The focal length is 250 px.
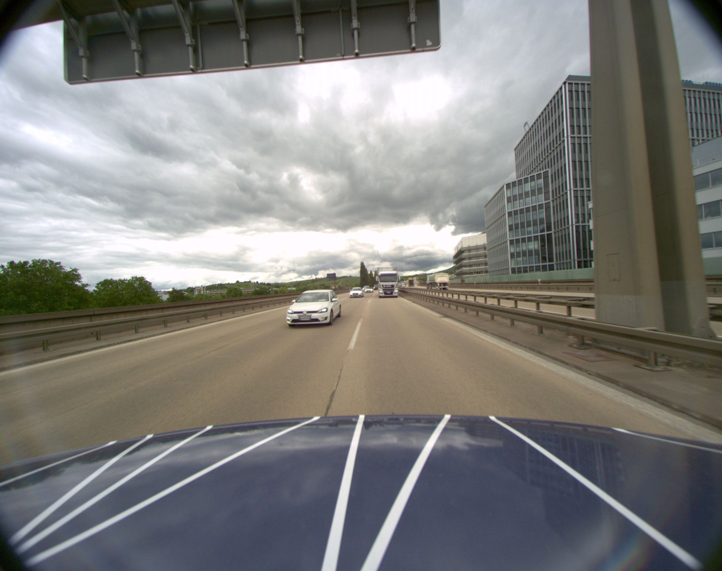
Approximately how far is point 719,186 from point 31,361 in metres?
57.1

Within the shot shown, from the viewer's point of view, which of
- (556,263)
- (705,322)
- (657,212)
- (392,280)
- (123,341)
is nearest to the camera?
(705,322)

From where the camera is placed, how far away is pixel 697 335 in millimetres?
3982

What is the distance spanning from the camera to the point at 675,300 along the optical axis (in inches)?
165

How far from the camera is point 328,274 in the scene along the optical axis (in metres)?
57.7

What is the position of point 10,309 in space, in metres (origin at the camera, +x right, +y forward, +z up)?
(-71.40, 51.38, -4.17)

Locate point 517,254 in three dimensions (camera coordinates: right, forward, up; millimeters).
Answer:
(46114, 75204, 10095)

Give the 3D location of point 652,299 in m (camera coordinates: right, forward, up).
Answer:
(4.68, 4.09, -0.17)

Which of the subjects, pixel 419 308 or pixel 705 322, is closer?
pixel 705 322

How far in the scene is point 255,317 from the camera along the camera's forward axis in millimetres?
15382

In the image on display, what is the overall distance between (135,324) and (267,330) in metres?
4.52

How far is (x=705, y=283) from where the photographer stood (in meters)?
4.00

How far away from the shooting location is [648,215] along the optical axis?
4121 millimetres

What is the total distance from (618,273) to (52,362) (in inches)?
498

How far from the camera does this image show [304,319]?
375 inches

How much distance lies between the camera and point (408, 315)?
43.6ft

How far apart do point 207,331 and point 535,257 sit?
83334 millimetres

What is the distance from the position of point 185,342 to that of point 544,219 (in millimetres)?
85607

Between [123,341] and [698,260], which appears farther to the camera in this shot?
[123,341]

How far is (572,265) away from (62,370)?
80.8 metres

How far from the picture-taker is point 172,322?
12.5 m

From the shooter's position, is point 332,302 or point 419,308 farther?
point 419,308

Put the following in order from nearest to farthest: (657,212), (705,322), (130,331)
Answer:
(705,322), (657,212), (130,331)
